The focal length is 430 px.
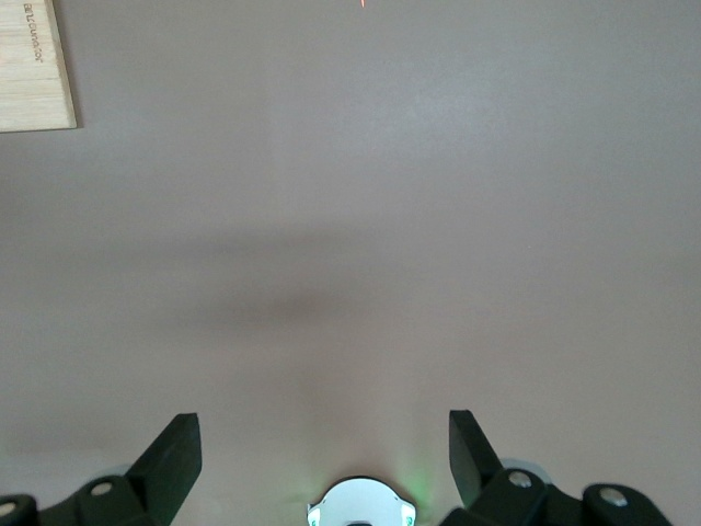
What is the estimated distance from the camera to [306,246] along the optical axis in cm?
63.5

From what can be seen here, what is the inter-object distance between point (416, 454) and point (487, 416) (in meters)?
0.137

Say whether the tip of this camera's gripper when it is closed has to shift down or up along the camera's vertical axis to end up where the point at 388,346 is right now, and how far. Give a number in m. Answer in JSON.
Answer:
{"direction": "down", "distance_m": 0.070}

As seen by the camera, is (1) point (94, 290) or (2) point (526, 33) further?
(1) point (94, 290)

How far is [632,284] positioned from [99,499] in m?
0.730

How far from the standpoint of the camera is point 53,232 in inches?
24.97

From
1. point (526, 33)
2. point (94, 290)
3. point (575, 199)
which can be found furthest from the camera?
point (94, 290)

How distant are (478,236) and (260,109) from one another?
0.362 m

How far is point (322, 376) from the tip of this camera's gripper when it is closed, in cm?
53.8

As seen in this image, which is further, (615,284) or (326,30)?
(615,284)

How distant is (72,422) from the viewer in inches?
28.16

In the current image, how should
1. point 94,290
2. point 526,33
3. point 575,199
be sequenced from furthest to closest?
point 94,290 → point 575,199 → point 526,33

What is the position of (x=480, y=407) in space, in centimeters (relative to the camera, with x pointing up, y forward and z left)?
(-23.5, 69.7, -21.0)

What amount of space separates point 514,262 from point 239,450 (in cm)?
55.2

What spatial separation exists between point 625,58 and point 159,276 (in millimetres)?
734

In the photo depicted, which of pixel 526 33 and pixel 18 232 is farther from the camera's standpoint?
pixel 18 232

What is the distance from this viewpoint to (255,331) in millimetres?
670

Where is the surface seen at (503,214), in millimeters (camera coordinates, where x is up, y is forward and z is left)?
(74, 619, -220)

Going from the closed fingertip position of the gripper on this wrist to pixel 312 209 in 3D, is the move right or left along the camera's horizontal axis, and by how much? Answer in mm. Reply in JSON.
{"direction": "left", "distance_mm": 48}

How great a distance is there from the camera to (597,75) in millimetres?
571

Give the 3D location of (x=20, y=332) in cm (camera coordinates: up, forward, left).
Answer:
(-10.9, 67.5, 53.5)

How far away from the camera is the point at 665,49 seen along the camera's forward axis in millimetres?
562

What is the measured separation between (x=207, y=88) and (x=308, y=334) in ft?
1.272

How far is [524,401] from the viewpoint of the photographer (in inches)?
27.31

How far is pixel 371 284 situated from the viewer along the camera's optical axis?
2.127 feet

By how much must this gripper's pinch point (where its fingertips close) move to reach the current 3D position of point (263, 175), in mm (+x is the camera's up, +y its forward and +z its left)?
(188, 447, 119)

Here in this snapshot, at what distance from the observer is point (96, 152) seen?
605mm
